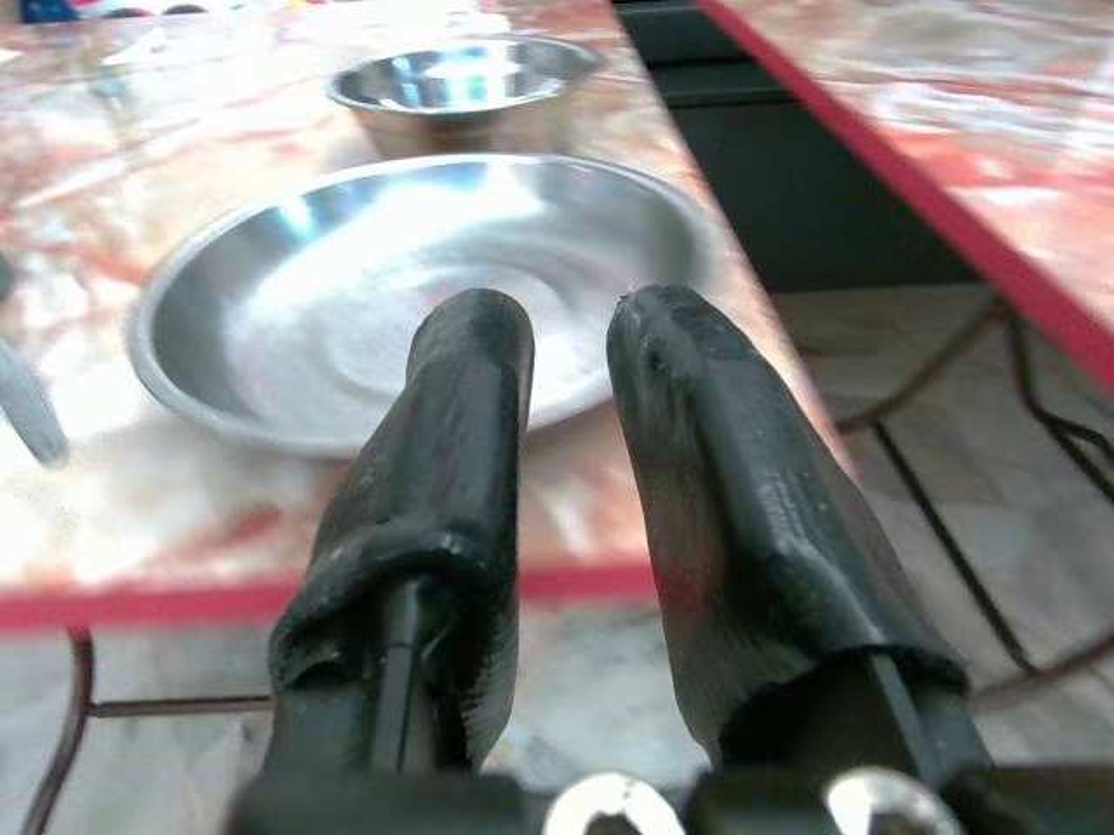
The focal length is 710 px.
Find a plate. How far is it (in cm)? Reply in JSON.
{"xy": [420, 287], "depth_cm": 27.5}
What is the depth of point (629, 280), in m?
0.27
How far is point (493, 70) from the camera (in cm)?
41.6
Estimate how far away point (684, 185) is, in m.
0.34
